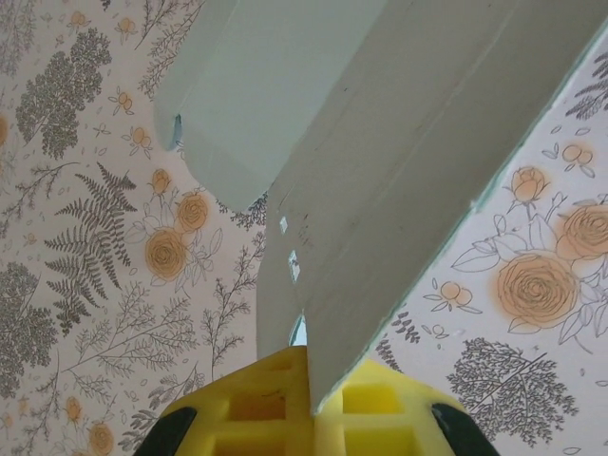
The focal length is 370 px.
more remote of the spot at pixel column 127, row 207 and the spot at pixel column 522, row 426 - the spot at pixel column 127, row 207
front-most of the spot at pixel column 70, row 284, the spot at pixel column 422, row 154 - the spot at pixel column 422, row 154
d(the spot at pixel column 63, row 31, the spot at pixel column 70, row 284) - 22.9 centimeters
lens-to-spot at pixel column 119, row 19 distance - 30.8 centimeters
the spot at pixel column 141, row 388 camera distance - 30.0 centimeters
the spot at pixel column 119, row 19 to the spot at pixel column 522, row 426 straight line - 41.2 centimeters
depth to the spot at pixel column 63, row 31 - 33.2 centimeters
